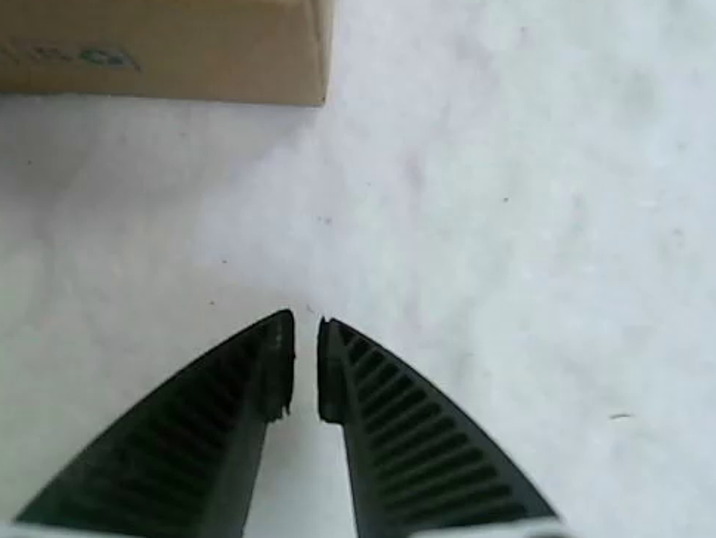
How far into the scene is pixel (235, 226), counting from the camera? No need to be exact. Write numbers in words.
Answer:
eighteen centimetres
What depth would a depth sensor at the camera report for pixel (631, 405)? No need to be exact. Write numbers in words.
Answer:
seventeen centimetres
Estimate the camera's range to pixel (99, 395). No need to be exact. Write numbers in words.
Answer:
seventeen centimetres
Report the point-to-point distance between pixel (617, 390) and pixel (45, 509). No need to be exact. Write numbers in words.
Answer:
fourteen centimetres
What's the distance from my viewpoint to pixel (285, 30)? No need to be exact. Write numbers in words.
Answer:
twelve centimetres
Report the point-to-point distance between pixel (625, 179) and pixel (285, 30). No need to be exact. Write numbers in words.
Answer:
ten centimetres
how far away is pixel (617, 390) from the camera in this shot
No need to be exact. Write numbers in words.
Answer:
seventeen centimetres
